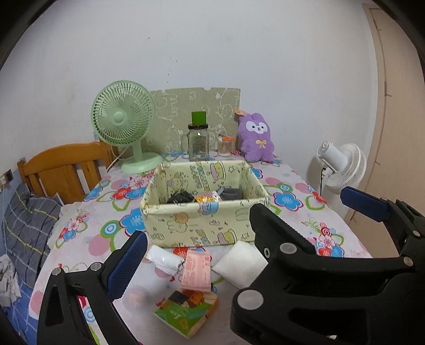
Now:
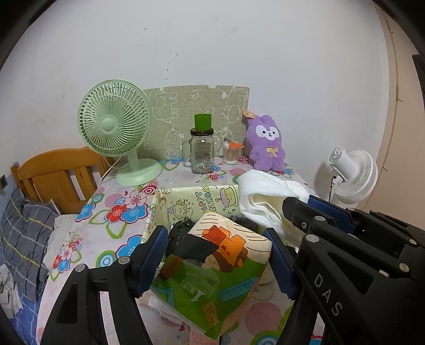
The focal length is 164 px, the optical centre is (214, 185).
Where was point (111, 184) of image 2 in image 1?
[116, 173]
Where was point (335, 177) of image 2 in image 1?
[324, 169]
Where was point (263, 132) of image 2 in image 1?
[253, 127]
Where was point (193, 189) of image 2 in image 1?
[188, 164]
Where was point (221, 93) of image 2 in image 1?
[215, 94]
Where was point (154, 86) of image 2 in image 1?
[157, 88]
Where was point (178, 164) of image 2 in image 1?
[177, 157]
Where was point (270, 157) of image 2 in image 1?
[259, 149]
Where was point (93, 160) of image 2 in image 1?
[100, 154]
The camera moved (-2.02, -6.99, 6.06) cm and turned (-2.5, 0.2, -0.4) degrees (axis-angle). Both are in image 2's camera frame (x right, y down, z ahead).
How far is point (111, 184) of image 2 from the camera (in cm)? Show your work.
Match in image 1: (116, 173)
Lens distortion: too large to triangulate
Depth by eye: about 47.8 cm
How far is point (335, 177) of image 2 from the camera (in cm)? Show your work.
Match in image 1: (324, 169)
Lens distortion: too large to triangulate
Depth by eye: about 62.8 cm
